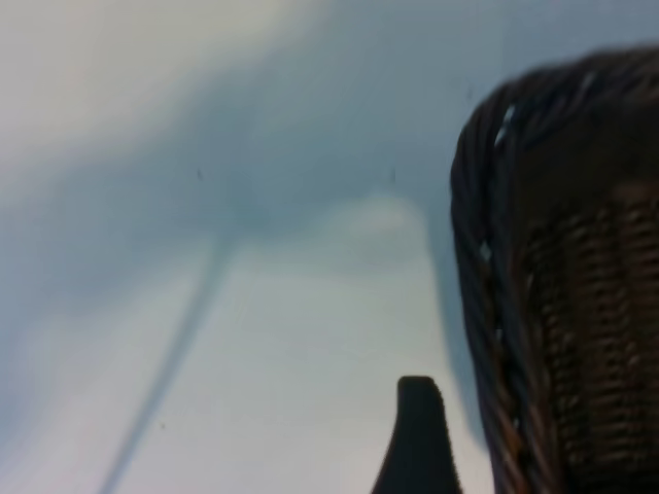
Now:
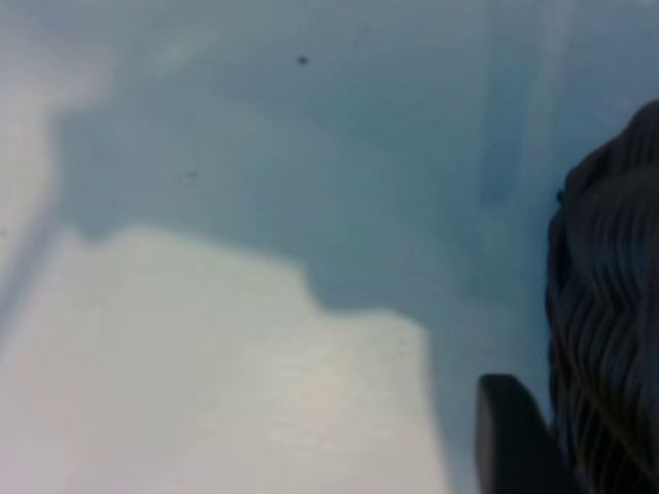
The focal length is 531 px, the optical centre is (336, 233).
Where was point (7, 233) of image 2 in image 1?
[243, 259]
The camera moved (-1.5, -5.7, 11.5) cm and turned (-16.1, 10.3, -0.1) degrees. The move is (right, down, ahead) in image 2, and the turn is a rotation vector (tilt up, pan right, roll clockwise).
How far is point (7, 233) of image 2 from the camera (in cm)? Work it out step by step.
In image 1: (243, 259)
Lens distortion: small
With the camera's turn undone = (243, 259) rotated by (16.1, -10.3, 0.1) degrees = (136, 104)
Disparity in x = 136 - 7 = 129 px
Pixels from centre = 136 - 336 = -200 px
Depth = (focal length × move right - pixels from centre × move ahead) / disparity = (531 × (-1.5) - (-200) × 11.5) / 129 = (-796.5 - (-2300)) / 129 = 1503.5 / 129 = 11.7 cm
